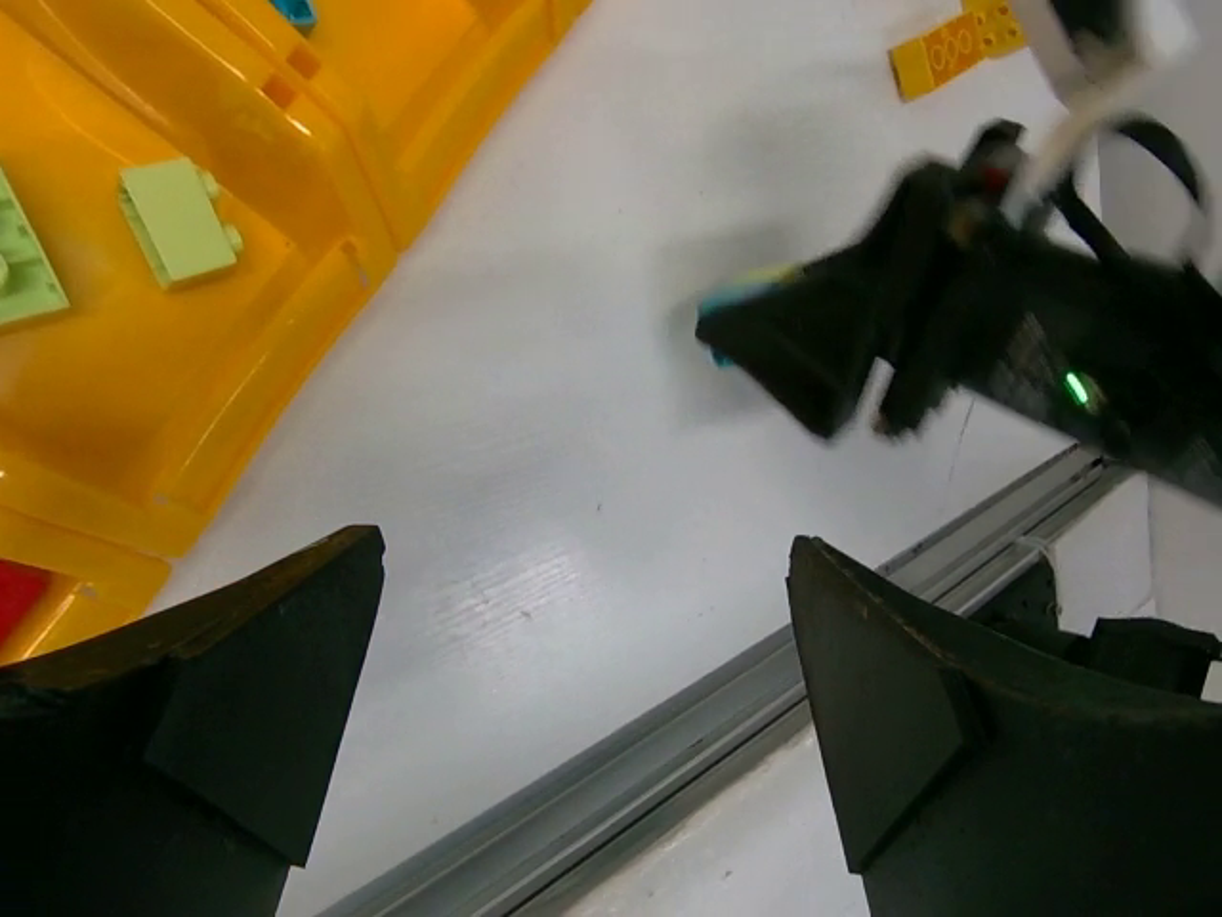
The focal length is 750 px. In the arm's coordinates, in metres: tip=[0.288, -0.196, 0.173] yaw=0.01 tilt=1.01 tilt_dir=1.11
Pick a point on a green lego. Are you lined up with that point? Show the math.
Green lego: at (167, 199)
Going straight down, the gripper lands at: (341, 497)
Gap right in the picture: about -0.060 m
Gap up in the picture: about 0.089 m
Picture right, in the arm's axes = (cos(yaw), sin(yaw)) = (cos(0.01), sin(0.01)) = (1.000, 0.010)
Picture up, in the arm's axes = (-sin(yaw), cos(yaw)) = (-0.010, 1.000)
Move = gap right * picture right + gap up * picture up = -0.060 * (1.000, 0.010) + 0.089 * (-0.010, 1.000) = (-0.061, 0.088) m
Goal = tip + move = (0.288, -0.196) + (-0.061, 0.088) = (0.227, -0.108) m
Length of the move = sqrt((-0.061)^2 + 0.088^2) = 0.107 m
Lined up (within 0.02 m)? 0.107 >= 0.02, so no
